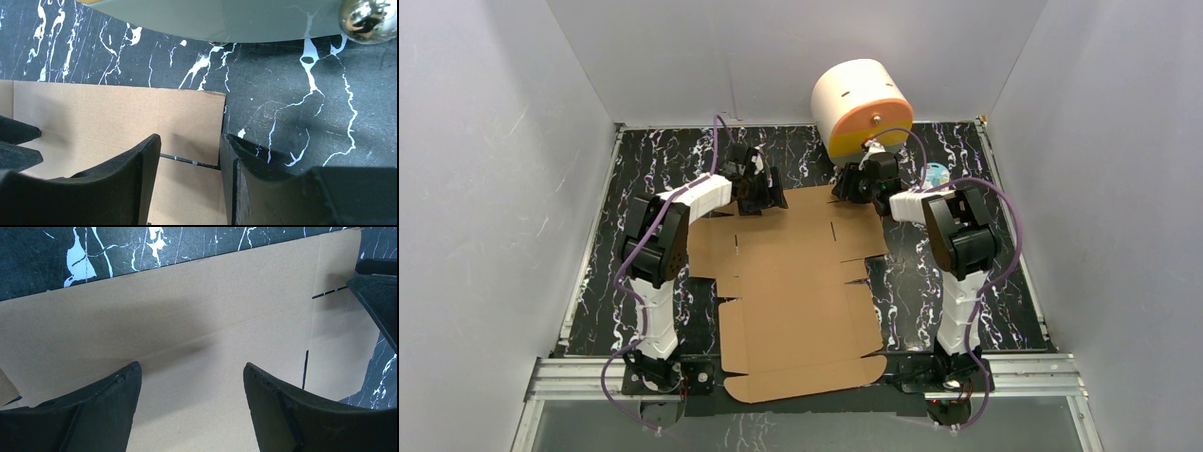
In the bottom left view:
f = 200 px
The bare cardboard at (187, 330): nearer than 6.4 cm to the end effector's fingertips?
A. Yes
B. No
A.
